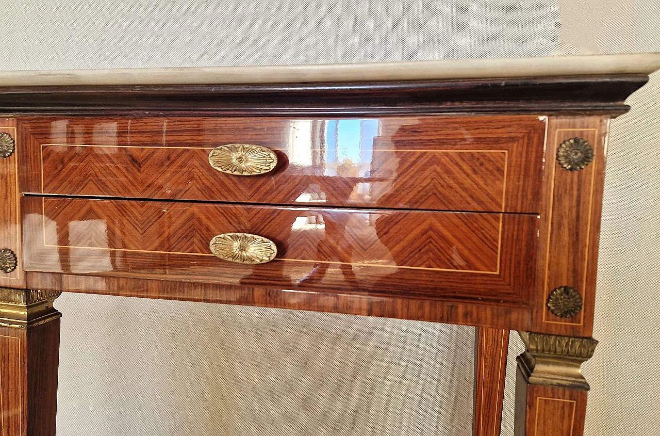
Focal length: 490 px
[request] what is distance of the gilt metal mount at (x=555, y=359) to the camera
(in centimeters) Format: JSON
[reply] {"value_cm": 36.0}
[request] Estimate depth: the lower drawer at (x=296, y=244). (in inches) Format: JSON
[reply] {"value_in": 15.7}
